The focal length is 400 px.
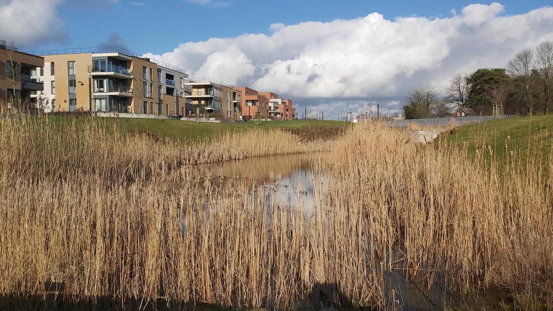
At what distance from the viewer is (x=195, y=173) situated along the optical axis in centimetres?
922

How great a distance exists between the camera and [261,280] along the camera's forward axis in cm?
385

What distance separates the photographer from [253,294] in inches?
142

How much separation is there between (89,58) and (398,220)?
143ft

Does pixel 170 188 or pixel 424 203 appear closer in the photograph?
pixel 424 203

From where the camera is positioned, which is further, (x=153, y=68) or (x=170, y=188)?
(x=153, y=68)

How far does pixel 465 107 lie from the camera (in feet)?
159

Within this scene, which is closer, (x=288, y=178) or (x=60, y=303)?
(x=60, y=303)

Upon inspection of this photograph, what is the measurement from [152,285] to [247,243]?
3.01 feet

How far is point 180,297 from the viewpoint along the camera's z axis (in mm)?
3602

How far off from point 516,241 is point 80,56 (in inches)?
1792

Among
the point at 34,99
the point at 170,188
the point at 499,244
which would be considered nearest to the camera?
the point at 499,244

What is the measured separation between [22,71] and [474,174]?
41.5 meters

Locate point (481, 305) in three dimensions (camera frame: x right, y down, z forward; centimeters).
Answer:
(180, 132, 354)

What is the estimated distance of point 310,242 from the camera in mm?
3936

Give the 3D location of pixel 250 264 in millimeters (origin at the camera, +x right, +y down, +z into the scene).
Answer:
(-233, 989, 3670)

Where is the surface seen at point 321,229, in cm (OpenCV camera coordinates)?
(43, 72, 389)

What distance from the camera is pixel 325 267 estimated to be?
379cm

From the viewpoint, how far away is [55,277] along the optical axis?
11.8 feet

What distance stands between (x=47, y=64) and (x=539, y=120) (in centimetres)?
4534

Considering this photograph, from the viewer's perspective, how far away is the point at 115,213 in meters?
4.38

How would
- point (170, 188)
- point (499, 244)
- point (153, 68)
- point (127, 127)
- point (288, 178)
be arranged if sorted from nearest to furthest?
point (499, 244) < point (170, 188) < point (288, 178) < point (127, 127) < point (153, 68)

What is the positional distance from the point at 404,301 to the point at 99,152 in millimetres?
8069
